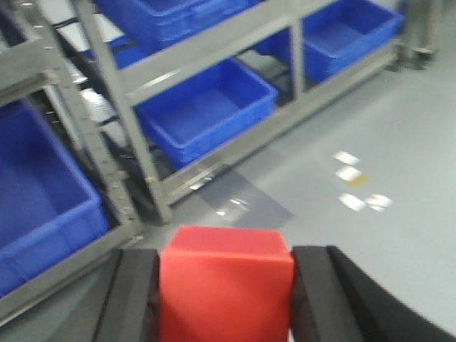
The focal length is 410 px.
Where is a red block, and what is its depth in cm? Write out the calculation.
Position in the image: (224, 298)
Edge pixels: (159, 301), (290, 305)
Size in pixels = √((290 - 159)² + (305 - 301)²) = 131 px
Actual size ≈ 3.5 cm
Depth = focal length × actual size / size in pixels = 410 × 3.5 / 131 = 11.0 cm
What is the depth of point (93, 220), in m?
1.15
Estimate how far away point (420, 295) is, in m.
1.07
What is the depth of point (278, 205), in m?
1.36
